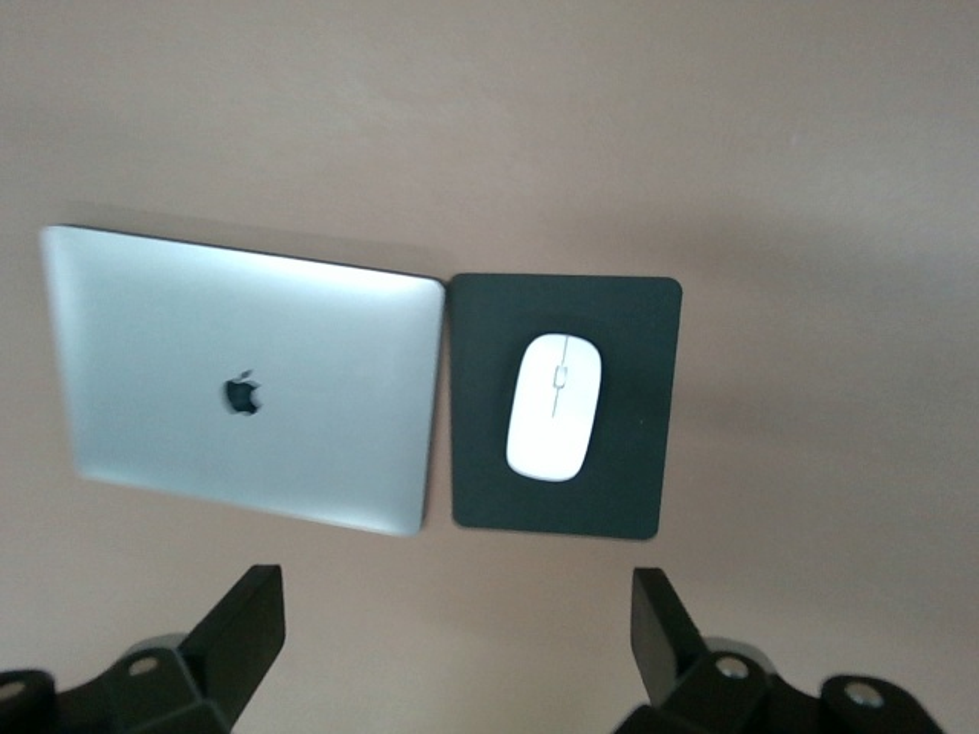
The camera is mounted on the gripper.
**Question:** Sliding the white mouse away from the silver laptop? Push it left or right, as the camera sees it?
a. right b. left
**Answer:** a.

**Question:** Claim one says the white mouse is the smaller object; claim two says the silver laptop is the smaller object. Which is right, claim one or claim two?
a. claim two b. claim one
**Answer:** b.

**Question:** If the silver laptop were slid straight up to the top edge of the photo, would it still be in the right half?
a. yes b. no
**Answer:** b.

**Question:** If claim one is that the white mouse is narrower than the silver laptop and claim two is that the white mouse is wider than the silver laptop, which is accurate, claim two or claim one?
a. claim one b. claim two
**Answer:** a.

